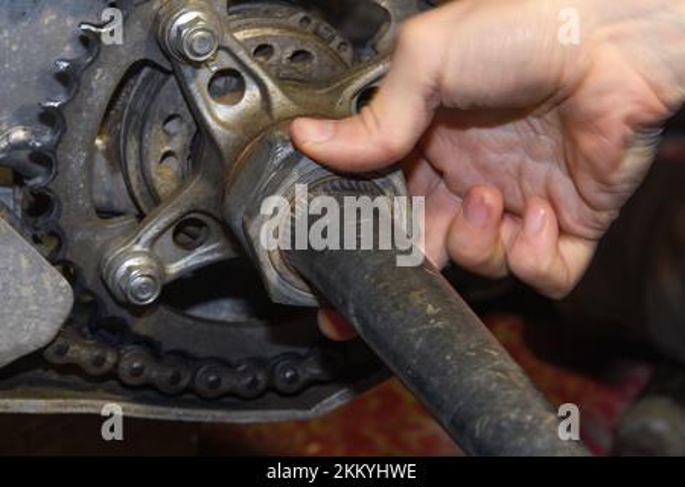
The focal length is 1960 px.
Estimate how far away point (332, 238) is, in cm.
65.0
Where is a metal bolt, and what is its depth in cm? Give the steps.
Pixel: (134, 277)
Edges: (105, 267), (160, 288)
Apparent span = √((160 − 105)² + (288 − 267)²) = 59 px
True span ≈ 2.1 cm
Depth = focal length × true span ÷ apparent span = 1960 × 2.1 ÷ 59 = 69.8 cm
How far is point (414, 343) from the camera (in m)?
0.617
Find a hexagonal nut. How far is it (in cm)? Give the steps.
Pixel: (279, 181)
Edges: (271, 299), (286, 131)
Apparent span = √((286 − 271)² + (299 − 131)²) = 169 px
True span ≈ 5.7 cm
Depth = focal length × true span ÷ apparent span = 1960 × 5.7 ÷ 169 = 66.1 cm
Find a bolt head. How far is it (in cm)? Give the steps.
Pixel: (192, 34)
Edges: (162, 40), (221, 26)
Apparent span = √((221 − 162)² + (40 − 26)²) = 61 px
True span ≈ 2.1 cm
Depth = focal length × true span ÷ apparent span = 1960 × 2.1 ÷ 61 = 67.5 cm
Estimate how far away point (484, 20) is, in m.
0.682
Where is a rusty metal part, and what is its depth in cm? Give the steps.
Pixel: (433, 343)
Edges: (293, 218), (585, 452)
Apparent span = √((585 − 293)² + (452 − 218)²) = 374 px
True span ≈ 11.8 cm
Depth = focal length × true span ÷ apparent span = 1960 × 11.8 ÷ 374 = 61.8 cm
